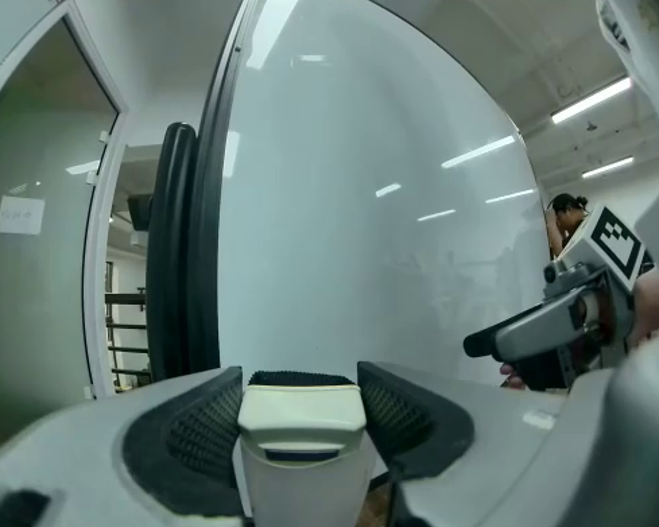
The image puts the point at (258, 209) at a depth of 0.124 meters.
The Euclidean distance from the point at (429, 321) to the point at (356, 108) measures 0.223 meters.
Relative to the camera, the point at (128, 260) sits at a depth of 2.902 meters.
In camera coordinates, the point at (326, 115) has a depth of 0.161 meters.
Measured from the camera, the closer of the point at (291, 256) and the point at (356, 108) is the point at (291, 256).
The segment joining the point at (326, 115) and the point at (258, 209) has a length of 0.113 meters.
